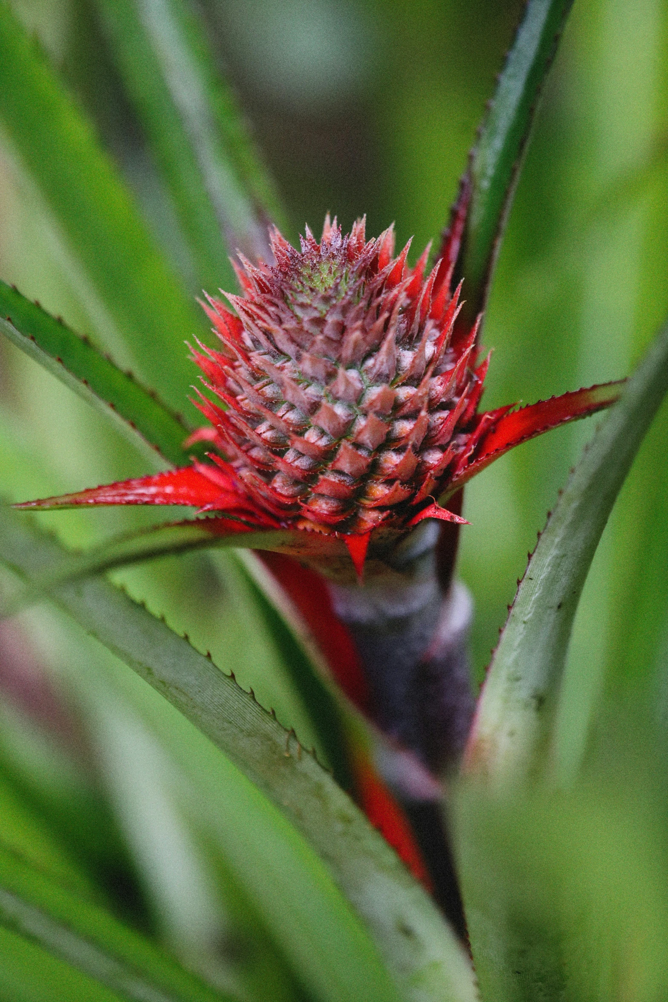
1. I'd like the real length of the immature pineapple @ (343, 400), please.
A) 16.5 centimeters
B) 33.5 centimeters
A
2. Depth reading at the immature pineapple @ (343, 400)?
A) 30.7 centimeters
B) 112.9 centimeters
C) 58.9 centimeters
A
